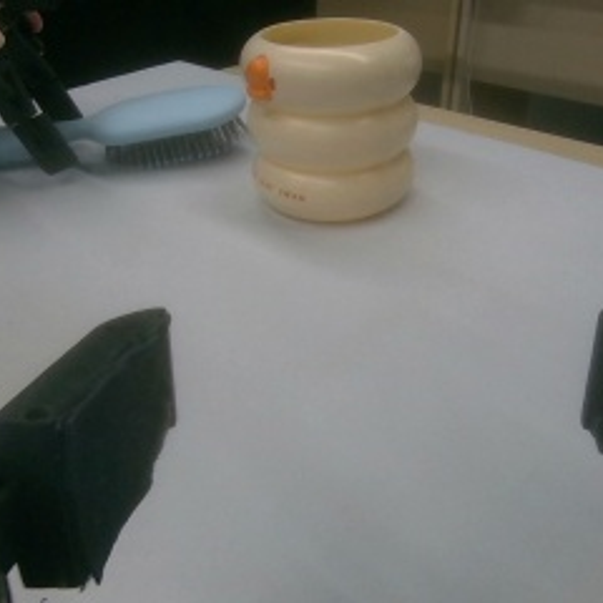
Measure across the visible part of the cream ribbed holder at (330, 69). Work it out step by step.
Actual span ≈ 9.7 cm
Opposite edges: (247, 119), (415, 119)
Span in pixels = 415 - 247 = 168 px
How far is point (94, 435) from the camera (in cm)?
6.8
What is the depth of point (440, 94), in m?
1.816
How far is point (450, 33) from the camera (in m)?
1.686
